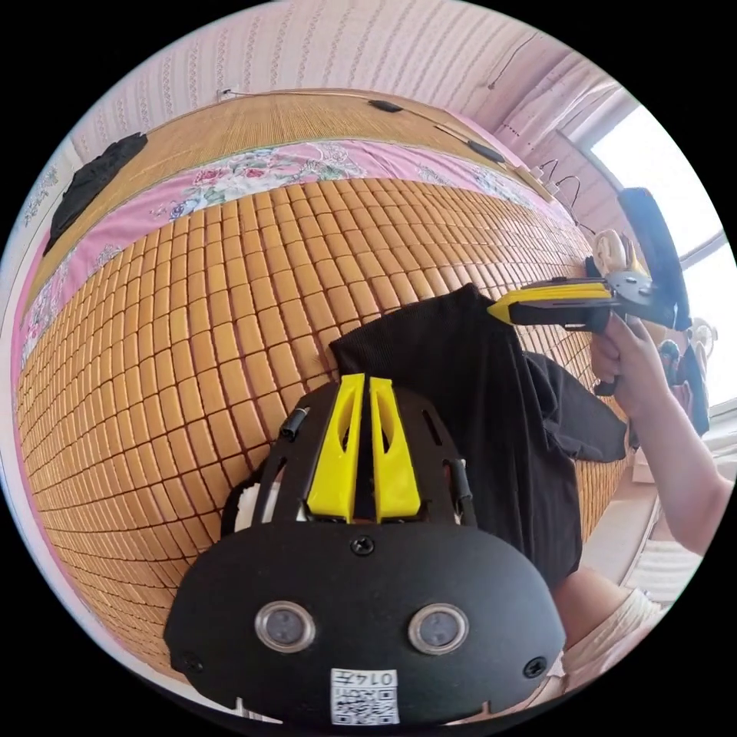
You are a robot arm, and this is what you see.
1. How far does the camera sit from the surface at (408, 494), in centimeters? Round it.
It's 6cm away.
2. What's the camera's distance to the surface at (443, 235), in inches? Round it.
That's 12in.
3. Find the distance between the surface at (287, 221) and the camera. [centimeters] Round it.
23cm.
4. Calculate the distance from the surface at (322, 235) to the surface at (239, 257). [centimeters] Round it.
roughly 11cm
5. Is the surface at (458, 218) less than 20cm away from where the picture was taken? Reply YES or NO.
NO
